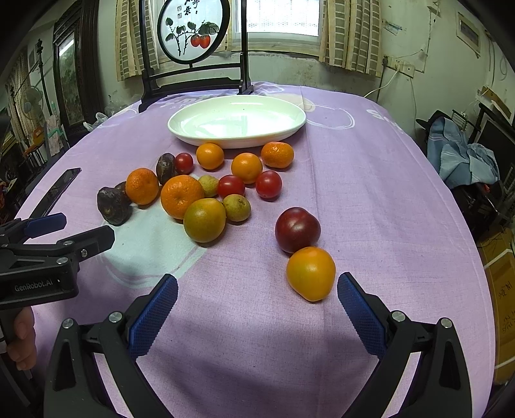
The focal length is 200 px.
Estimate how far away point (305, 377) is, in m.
0.103
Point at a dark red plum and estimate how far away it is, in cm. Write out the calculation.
Position in the image: (298, 229)
Edge pixels: (275, 236), (318, 220)
Size in the image = √((318 - 275)² + (236 - 220)²) = 46 px
Actual size ≈ 3.8 cm
Depth = focal length · actual size / size in the image = 200 · 3.8 / 46 = 16.5 cm
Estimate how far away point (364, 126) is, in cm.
35.9
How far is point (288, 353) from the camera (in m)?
0.117
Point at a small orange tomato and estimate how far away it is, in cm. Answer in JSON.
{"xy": [311, 273], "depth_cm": 13.1}
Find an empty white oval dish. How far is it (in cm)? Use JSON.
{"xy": [237, 121], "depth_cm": 36.0}
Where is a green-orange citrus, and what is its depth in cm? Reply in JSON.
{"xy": [204, 219], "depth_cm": 16.2}
